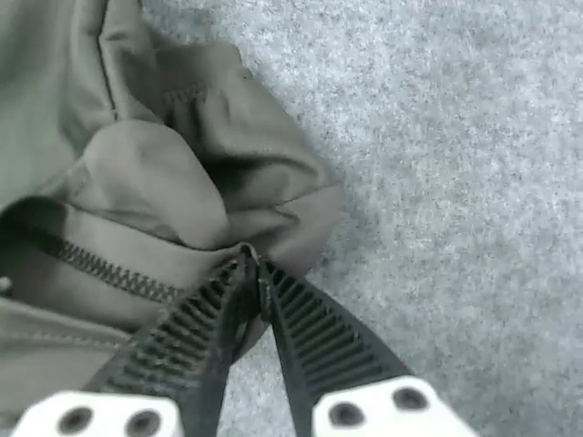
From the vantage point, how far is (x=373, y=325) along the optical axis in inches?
6.30

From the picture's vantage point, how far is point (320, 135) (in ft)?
0.550

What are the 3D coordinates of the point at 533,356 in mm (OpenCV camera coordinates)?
(98, 57, 166)

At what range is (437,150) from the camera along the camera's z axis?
171mm

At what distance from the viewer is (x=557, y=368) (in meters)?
0.166

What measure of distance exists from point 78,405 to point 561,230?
0.594 feet

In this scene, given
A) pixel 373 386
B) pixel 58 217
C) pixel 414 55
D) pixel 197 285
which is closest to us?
pixel 373 386

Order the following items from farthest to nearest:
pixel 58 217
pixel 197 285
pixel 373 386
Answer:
pixel 58 217 > pixel 197 285 > pixel 373 386

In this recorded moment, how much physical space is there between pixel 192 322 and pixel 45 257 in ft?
0.254

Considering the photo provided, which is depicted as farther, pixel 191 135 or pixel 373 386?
pixel 191 135

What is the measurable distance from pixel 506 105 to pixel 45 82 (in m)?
0.182

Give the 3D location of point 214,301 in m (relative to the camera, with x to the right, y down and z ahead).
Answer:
(-0.019, 0.024, 0.111)

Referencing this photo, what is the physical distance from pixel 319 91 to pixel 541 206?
0.339ft

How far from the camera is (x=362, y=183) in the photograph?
0.546 ft

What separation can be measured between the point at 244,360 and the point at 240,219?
0.053 m

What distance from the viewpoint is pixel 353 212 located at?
16.5 cm

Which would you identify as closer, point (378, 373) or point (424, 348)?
point (378, 373)

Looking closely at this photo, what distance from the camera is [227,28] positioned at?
170 millimetres

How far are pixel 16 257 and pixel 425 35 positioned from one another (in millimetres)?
182

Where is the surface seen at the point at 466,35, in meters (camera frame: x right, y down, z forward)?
(0.077, -0.076, 0.179)

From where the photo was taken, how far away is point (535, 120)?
0.580 feet

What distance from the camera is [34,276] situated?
145 mm

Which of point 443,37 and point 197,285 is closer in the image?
point 197,285
